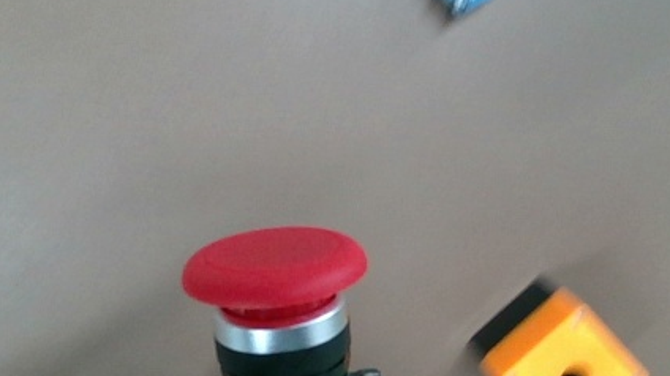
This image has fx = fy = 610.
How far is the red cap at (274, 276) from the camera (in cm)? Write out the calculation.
Physical size: about 3.9 cm
Opposite edges: (182, 276), (361, 276)
Size in pixels = 361 - 182 = 179 px
Distance from the camera = focal length * physical size / size in pixels = 610 * 3.9 / 179 = 13.3 cm
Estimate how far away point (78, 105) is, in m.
0.383
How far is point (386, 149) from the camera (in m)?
0.411
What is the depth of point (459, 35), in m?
0.395
